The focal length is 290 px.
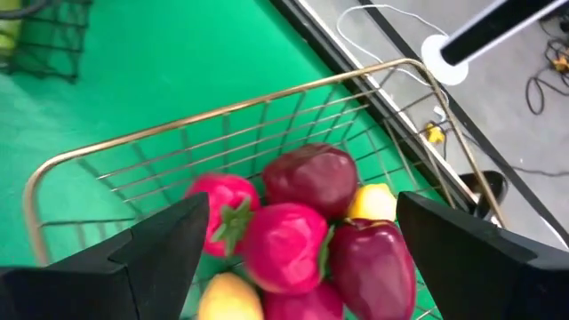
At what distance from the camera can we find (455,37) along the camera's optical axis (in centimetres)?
150.8

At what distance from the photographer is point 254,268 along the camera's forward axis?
0.204 m

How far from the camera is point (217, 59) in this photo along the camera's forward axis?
322 millimetres

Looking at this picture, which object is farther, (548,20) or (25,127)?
(548,20)

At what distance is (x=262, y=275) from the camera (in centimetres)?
19.9

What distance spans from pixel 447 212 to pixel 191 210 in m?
0.077

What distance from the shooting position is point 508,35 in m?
1.320

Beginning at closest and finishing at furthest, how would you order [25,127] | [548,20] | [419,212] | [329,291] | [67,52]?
[419,212] → [329,291] → [25,127] → [67,52] → [548,20]

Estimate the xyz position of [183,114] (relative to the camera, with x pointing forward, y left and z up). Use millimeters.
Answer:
(298, 102, 47)

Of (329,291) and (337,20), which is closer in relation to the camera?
(329,291)

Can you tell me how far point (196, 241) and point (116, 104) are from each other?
0.247 m

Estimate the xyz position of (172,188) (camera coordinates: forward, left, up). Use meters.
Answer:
(0.278, 0.107, -0.028)

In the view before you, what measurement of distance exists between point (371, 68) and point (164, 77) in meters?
0.209

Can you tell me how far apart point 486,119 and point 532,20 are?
55.5cm

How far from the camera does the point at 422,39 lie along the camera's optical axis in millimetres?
1640

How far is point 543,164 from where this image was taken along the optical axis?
1.661 metres

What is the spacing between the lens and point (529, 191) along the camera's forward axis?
1.582 metres

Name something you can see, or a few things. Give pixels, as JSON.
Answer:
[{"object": "pale wire basket", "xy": [222, 116]}]
